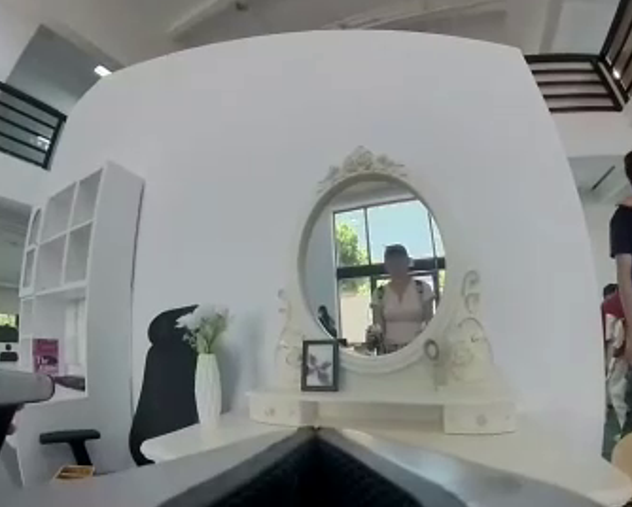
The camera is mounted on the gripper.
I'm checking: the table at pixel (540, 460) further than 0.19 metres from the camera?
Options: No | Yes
Yes

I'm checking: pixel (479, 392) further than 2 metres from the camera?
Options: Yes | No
No

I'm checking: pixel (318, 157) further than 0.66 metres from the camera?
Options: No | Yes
Yes

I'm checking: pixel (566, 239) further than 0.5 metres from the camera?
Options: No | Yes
Yes

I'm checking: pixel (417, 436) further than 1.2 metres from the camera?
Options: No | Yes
No

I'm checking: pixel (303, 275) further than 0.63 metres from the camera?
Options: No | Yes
Yes

